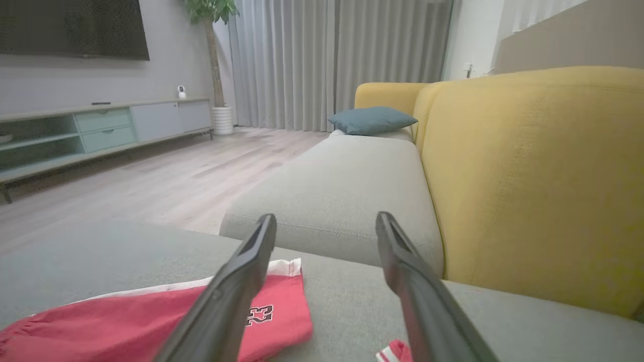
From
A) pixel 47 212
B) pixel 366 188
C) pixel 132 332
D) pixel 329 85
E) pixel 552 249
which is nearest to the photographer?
pixel 132 332

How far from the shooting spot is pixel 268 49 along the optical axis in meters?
3.614

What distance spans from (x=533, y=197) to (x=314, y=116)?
12.228ft

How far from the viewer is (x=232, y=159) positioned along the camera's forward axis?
7.662 feet

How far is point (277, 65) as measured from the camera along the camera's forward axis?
12.051ft

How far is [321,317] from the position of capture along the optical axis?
297 millimetres

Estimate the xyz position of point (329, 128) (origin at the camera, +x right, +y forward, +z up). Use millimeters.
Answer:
(111, 3848, 1123)

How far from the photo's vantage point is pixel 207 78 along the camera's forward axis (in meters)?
3.219

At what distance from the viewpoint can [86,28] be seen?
1.847 meters

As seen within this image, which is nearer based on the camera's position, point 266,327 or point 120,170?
point 266,327

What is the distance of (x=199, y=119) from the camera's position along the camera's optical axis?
2.872 metres

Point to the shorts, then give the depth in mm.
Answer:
(126, 321), 244 mm

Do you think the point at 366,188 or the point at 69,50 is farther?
the point at 69,50

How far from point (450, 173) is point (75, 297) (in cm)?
76.7

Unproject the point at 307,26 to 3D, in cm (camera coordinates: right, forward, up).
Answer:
(-20.0, 337.7, 240.9)

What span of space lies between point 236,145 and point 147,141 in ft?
2.927

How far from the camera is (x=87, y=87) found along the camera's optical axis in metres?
1.960

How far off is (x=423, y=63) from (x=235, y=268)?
12.658 ft
